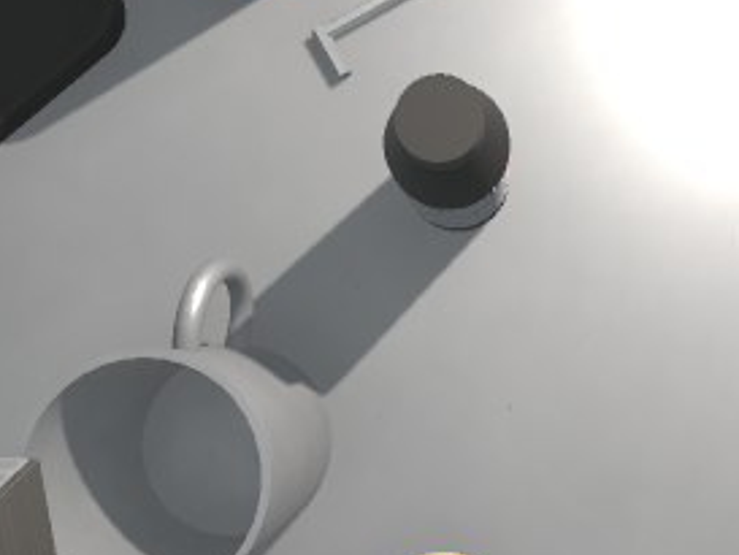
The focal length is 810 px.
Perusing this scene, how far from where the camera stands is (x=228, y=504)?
1.264 ft

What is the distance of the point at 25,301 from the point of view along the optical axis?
41.3 cm

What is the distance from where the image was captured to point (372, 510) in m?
0.378

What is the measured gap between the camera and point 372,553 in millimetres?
377

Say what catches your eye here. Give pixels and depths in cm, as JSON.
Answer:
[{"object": "mug", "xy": [177, 458], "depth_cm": 39.1}, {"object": "hex key", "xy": [364, 14], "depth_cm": 38.9}]

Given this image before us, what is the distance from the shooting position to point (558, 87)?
1.236 ft
